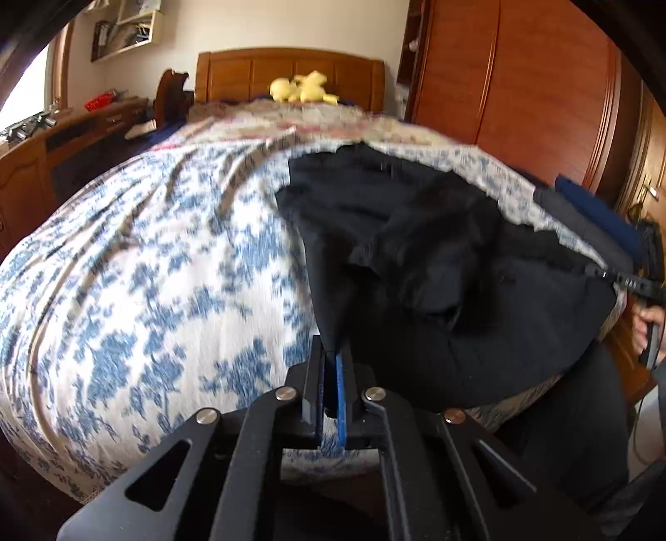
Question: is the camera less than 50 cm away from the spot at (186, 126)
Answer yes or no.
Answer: no

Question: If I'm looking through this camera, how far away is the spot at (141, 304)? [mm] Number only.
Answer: 176

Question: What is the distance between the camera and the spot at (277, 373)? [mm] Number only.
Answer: 150

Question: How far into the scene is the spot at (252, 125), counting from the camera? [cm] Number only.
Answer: 95.8

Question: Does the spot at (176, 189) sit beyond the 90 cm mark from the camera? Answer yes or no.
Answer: no

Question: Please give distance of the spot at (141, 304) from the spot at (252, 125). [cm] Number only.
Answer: 106.3

